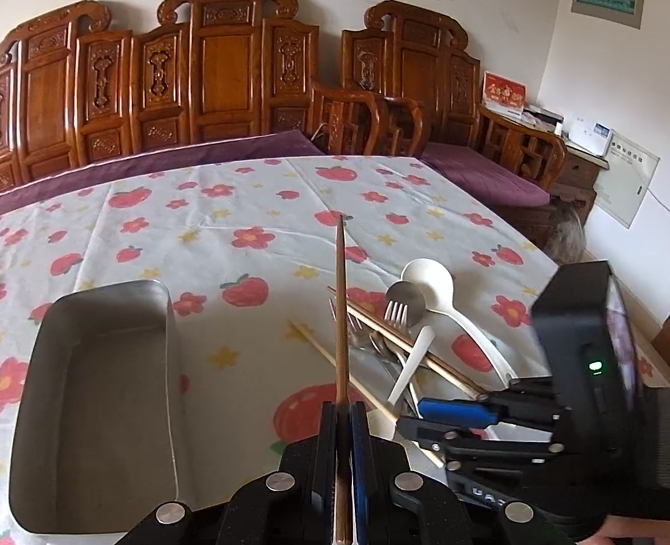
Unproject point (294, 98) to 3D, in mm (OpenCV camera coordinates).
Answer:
(-157, -674, 1238)

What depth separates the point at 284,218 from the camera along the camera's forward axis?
0.492 metres

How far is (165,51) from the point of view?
99.3 centimetres

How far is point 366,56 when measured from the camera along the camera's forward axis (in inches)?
49.98

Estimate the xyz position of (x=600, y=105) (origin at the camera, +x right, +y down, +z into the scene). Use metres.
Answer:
(1.355, -0.945, 1.316)

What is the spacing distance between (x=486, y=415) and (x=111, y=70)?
1441 mm

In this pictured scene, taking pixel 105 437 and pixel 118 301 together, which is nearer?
pixel 105 437

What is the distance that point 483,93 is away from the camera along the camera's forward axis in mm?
1498

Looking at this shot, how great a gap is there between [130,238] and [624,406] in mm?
518

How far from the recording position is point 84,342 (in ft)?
0.890

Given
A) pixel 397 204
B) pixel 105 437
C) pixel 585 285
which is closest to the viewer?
pixel 585 285

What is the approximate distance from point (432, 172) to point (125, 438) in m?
0.744

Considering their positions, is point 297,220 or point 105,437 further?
point 297,220

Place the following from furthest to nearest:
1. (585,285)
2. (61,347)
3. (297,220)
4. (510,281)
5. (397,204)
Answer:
(397,204)
(297,220)
(510,281)
(61,347)
(585,285)

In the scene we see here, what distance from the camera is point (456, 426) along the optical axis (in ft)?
0.615

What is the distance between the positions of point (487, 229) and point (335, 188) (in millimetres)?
268

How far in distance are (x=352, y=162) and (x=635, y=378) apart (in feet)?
2.280

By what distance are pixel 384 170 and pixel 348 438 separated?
67.6cm

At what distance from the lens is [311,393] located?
10.51 inches

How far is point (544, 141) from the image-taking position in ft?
3.918

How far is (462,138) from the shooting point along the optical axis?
1.540 metres

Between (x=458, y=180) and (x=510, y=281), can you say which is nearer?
(x=510, y=281)

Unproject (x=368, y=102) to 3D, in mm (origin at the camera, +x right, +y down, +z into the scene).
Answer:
(83, -446, 847)
